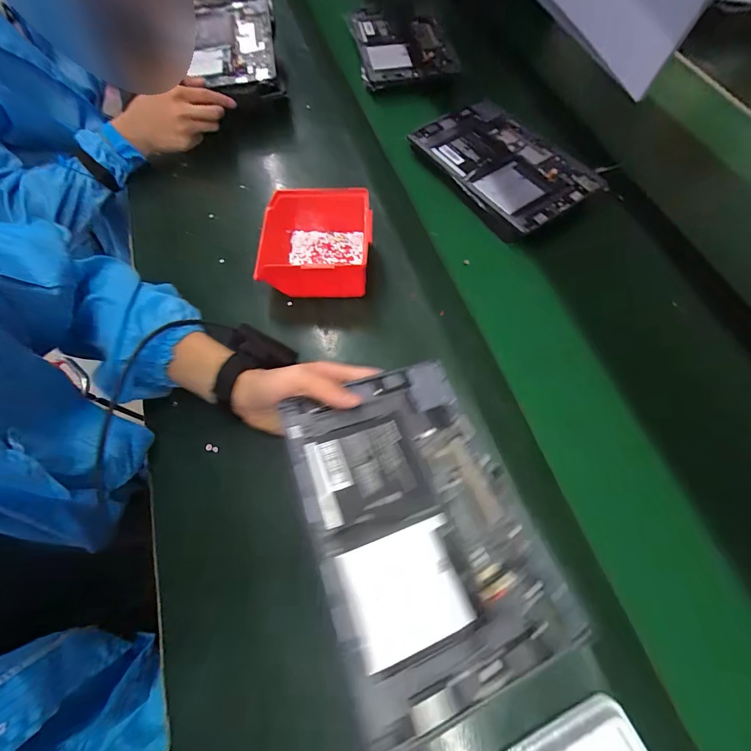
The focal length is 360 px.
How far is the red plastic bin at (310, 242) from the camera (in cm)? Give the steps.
Opposite edges: (258, 242), (371, 242)
True size ≈ 14.2 cm
Size in the image = 371 − 258 = 113 px
Distance from the camera = focal length × true size / size in the image = 360 × 14.2 / 113 = 45.2 cm
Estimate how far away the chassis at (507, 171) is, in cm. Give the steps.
Opposite edges: (407, 136), (606, 188)
True size ≈ 30.9 cm
Size in the image = √((606 − 407)² + (188 − 136)²) = 206 px
Distance from the camera = focal length × true size / size in the image = 360 × 30.9 / 206 = 54.0 cm
